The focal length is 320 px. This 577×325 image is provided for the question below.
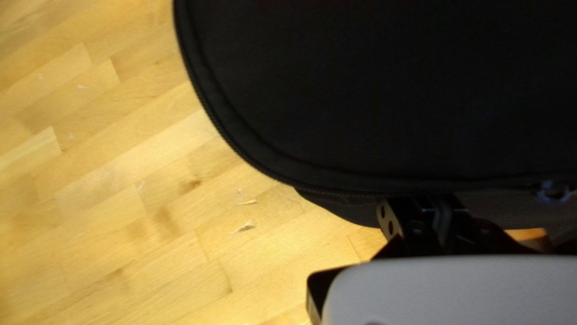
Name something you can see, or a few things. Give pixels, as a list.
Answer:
- backpack [384,90]

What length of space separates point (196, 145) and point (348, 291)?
20.4 cm

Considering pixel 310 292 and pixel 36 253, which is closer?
pixel 310 292

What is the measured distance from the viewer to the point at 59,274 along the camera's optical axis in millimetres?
261

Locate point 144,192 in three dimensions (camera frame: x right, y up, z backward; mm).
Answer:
(-116, -20, -256)

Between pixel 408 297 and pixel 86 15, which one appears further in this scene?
pixel 86 15

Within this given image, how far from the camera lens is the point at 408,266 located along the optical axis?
0.079m

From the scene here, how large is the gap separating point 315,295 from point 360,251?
13.6 cm

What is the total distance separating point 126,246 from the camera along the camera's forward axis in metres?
0.254

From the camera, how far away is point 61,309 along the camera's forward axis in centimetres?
25.8

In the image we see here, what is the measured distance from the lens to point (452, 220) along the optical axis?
120mm

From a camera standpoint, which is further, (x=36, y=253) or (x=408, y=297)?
(x=36, y=253)

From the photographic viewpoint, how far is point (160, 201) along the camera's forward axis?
9.95 inches

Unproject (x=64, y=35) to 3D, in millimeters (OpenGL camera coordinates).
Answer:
(-200, 120, -284)

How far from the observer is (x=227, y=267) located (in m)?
0.238

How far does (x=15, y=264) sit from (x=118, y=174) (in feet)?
0.393

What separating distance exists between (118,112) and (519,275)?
285 millimetres

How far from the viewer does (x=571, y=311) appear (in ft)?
0.220
